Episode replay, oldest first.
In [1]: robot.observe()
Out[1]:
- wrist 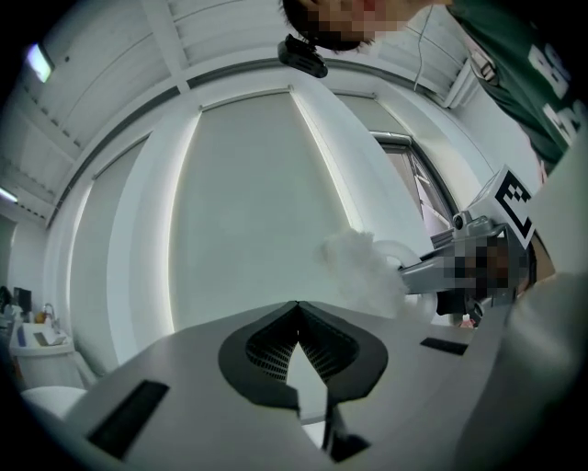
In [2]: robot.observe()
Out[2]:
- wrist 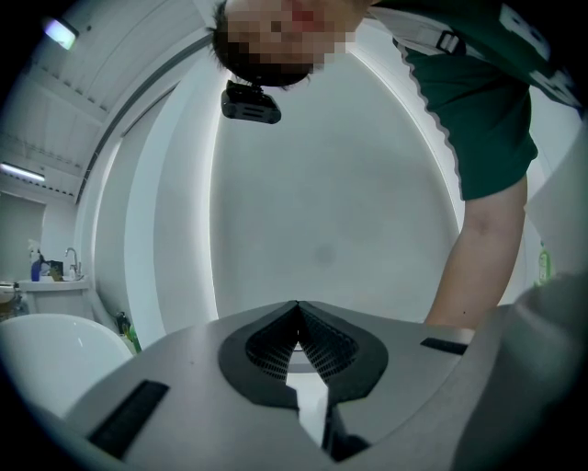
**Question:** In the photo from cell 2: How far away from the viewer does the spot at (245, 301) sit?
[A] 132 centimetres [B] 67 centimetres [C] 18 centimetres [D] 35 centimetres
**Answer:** D

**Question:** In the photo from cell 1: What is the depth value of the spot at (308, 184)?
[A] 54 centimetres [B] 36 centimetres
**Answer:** A

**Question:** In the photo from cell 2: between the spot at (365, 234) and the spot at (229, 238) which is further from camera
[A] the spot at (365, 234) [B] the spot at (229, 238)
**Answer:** B

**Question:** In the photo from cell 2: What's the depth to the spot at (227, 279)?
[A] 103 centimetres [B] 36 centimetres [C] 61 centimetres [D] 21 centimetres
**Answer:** B

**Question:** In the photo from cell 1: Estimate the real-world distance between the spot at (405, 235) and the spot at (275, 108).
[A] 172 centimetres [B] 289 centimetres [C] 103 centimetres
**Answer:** C

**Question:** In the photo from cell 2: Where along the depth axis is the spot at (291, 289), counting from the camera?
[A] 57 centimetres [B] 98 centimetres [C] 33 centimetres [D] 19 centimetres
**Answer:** C

